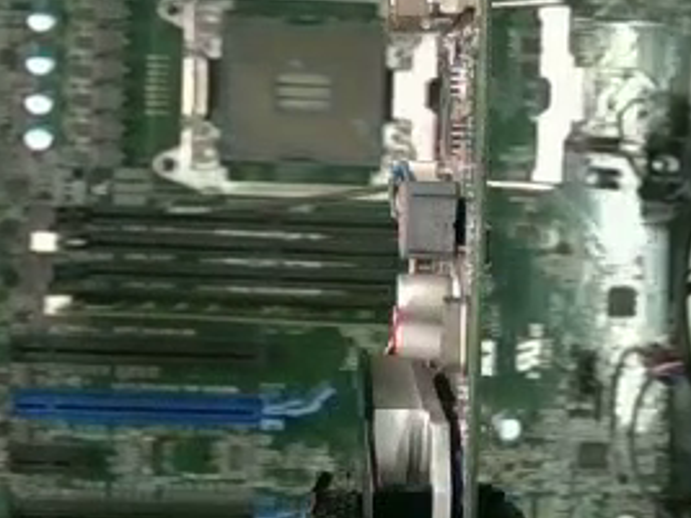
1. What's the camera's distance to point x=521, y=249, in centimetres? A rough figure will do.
about 38 centimetres
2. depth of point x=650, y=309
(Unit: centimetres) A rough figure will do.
about 38 centimetres
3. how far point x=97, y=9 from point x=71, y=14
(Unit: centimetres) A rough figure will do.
about 1 centimetre
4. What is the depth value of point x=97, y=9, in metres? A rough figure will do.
about 0.36 metres
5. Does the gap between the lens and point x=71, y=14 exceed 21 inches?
nope
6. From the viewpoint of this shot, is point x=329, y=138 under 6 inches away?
nope
